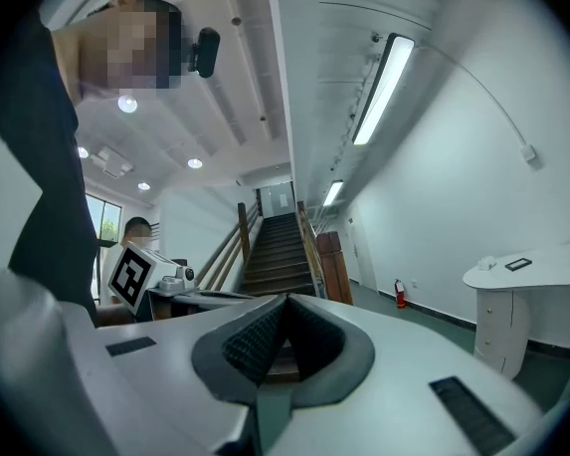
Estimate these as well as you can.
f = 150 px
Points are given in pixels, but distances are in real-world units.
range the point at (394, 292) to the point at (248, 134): 6.31 meters
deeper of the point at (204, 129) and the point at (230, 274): The point at (204, 129)
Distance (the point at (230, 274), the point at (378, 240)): 2.67 meters
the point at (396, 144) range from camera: 1.47 meters
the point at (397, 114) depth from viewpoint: 1.24 meters
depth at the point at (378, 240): 2.49 meters
